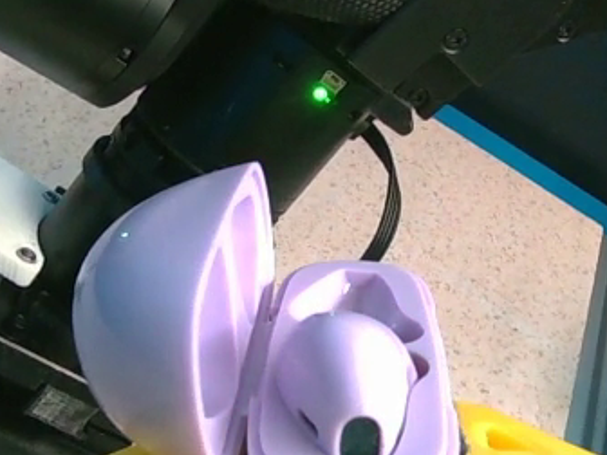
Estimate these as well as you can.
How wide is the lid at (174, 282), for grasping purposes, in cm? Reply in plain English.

Side to side, the width of the lid at (174, 282) is about 1.9 cm.

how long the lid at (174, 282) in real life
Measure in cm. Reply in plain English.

The object referred to as the lid at (174, 282) is roughly 3.0 cm long.

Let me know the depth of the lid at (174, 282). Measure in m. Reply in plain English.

The camera is separated from the lid at (174, 282) by 0.068 m.

